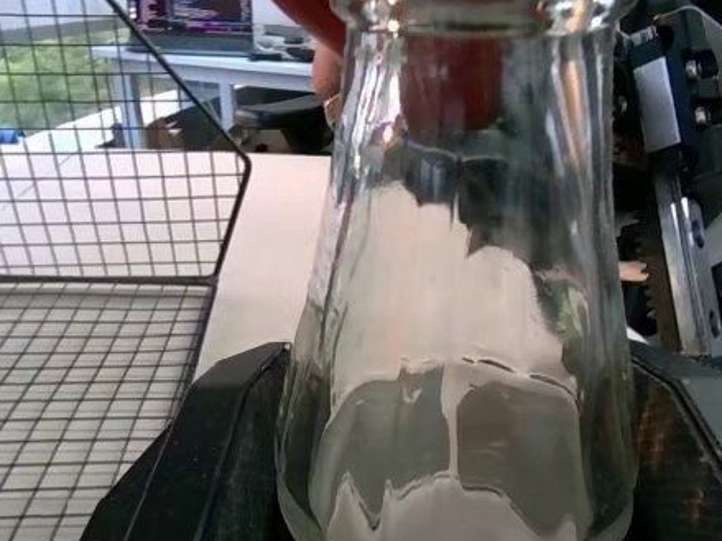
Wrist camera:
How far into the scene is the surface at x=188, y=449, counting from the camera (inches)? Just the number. 2.7
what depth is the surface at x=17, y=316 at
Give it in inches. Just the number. 13.1
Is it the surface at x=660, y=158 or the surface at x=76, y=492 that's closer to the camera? surface at x=660, y=158
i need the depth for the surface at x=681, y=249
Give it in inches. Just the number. 5.2
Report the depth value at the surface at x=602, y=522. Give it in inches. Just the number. 2.7
